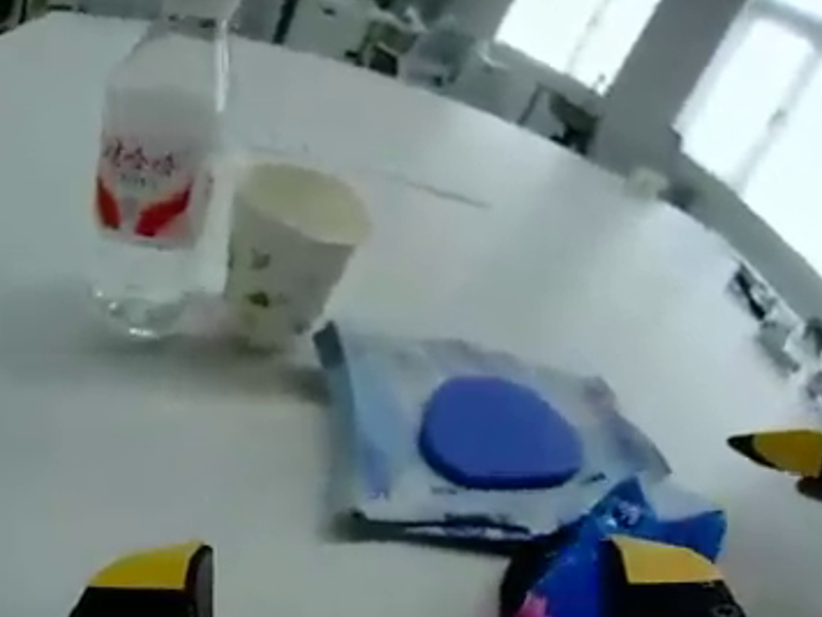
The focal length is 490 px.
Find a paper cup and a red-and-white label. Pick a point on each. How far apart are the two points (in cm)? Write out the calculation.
Paper cup: at (273, 262), depth ~ 21.7 cm
Red-and-white label: at (148, 181), depth ~ 17.1 cm
Difference in the image plane ~ 5.1 cm
Depth difference = 21.7 - 17.1 = 4.6 cm
Total distance = sqrt(difference in the image plane**2 + depth difference**2) = sqrt(5.1**2 + 4.6**2) = 6.9 cm
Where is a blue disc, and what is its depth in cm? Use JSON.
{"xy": [492, 435], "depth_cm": 26.2}
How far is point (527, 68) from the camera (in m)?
3.388
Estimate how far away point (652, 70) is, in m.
2.429
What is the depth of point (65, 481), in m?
0.160
